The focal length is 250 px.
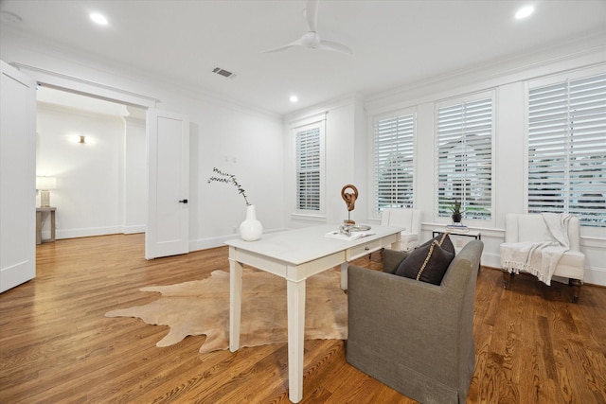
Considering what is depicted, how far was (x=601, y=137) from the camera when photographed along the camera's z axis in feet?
9.43

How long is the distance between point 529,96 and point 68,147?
8.70 meters

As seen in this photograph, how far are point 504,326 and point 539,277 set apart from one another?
1071 mm

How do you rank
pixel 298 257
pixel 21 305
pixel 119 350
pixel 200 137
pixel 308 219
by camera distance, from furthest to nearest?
pixel 308 219 > pixel 200 137 > pixel 21 305 > pixel 119 350 > pixel 298 257

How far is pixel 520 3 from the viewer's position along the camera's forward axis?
8.02ft

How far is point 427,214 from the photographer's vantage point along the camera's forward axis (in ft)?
13.5

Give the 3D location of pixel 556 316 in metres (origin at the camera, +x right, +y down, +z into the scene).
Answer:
(2.25, 1.02, 2.19)

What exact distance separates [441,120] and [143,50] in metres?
4.52

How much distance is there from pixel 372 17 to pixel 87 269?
481 cm

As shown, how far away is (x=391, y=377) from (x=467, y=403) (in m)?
0.38

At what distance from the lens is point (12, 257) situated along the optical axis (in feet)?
8.88

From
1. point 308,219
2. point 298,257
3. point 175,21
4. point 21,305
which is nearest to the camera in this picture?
point 298,257

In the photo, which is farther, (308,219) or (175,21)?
(308,219)

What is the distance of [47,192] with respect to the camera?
5297 mm

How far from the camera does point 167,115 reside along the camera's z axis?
406 centimetres

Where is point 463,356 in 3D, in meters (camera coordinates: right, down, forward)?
(0.81, 0.78, 1.24)

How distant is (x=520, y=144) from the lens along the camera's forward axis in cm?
335

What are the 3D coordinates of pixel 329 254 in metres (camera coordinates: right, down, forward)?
(0.15, 0.31, 1.46)

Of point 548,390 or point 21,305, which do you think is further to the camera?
point 21,305

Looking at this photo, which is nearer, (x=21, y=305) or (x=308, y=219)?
(x=21, y=305)

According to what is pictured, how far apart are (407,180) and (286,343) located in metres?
3.51

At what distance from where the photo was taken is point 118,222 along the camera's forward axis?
20.7 ft

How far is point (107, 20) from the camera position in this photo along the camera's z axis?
9.04 ft
